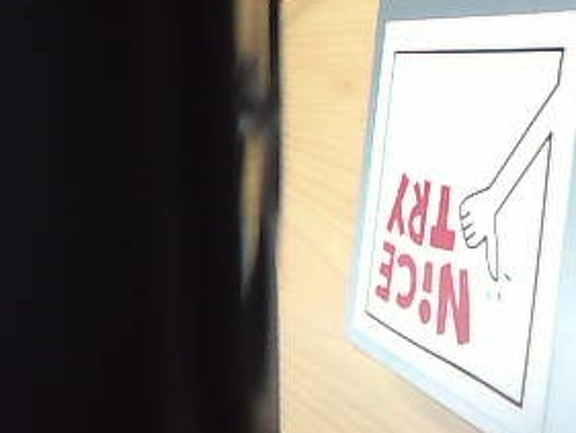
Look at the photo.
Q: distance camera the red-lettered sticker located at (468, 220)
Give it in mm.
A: That's 224 mm.
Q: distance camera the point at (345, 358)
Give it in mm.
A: That's 332 mm.
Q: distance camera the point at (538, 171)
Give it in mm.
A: That's 200 mm.
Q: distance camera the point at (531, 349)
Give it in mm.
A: That's 201 mm.
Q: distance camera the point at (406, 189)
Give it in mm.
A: That's 253 mm.
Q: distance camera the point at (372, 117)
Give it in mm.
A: That's 276 mm.
